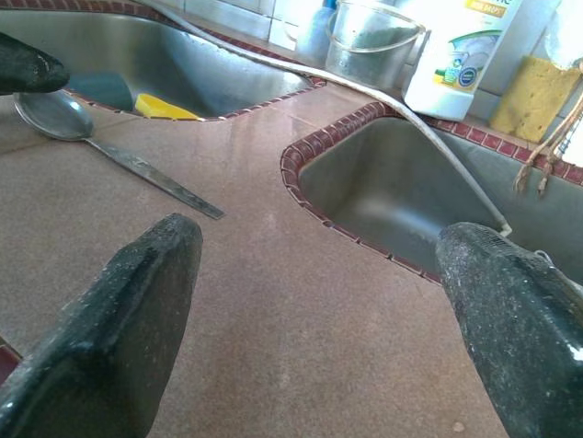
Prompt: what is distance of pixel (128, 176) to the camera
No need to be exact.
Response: roughly 21 cm

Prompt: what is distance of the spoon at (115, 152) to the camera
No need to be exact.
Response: roughly 23 cm

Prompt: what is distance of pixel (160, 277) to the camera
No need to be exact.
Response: roughly 7 cm

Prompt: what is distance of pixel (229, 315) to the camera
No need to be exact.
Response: roughly 15 cm

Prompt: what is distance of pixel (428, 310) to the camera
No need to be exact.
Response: roughly 18 cm

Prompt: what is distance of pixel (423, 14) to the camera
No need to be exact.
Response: roughly 50 cm

